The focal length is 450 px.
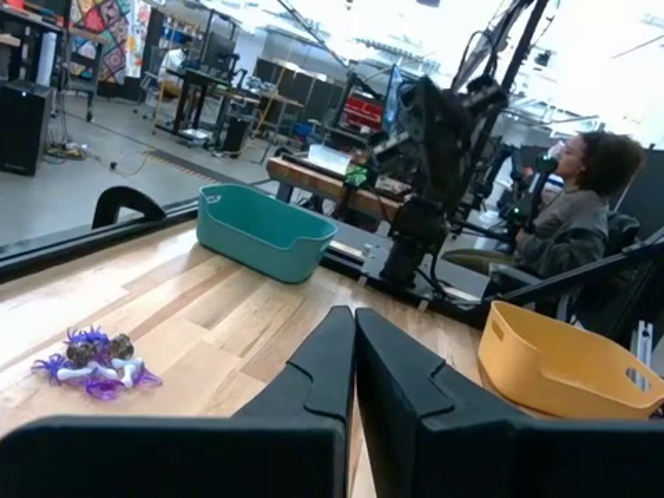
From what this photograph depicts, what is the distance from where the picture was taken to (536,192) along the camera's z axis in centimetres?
190.2

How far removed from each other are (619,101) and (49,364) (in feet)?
18.298

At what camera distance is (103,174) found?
368.6 centimetres

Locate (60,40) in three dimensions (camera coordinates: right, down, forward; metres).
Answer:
(-2.451, -1.878, 3.928)

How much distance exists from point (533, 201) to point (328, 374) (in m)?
2.025

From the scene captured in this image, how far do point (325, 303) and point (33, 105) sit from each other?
3285mm

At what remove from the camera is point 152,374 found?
0.370 m

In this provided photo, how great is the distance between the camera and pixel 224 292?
557mm

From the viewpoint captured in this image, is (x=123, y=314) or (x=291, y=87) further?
(x=291, y=87)

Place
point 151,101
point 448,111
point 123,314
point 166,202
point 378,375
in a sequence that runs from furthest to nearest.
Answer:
1. point 151,101
2. point 166,202
3. point 448,111
4. point 123,314
5. point 378,375

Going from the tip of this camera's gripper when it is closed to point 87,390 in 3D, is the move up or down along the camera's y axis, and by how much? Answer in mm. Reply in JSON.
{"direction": "down", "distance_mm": 86}

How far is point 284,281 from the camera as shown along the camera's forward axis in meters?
0.650

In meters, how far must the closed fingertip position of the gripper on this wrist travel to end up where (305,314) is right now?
0.474

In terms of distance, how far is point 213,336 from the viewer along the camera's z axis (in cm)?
45.4

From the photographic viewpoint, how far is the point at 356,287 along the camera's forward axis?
740mm

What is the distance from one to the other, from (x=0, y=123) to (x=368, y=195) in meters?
2.745

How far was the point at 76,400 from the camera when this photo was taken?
31.4cm

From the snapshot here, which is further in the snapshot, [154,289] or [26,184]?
[26,184]

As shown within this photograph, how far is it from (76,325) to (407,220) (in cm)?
50.3

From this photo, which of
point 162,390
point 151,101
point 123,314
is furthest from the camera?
point 151,101

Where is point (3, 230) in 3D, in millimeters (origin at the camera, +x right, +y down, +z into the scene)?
(-1745, -99, 2298)

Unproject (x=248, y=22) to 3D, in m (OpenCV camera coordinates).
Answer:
(-0.939, -2.533, 4.979)

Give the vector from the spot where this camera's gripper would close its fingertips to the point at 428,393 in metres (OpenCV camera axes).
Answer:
(0.007, 0.001, -0.046)

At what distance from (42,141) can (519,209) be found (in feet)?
10.362

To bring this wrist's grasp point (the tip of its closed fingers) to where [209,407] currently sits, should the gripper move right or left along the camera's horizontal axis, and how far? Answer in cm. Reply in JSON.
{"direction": "left", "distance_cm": 10.6}

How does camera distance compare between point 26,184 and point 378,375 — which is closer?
point 378,375

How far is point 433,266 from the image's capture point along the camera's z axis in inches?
30.84
